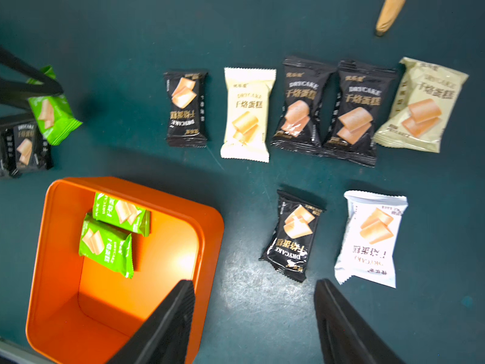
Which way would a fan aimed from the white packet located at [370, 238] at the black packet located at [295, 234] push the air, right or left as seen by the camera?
left
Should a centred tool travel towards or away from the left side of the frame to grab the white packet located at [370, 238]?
away from
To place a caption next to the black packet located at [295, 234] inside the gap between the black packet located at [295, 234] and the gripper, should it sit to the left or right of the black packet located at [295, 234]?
left
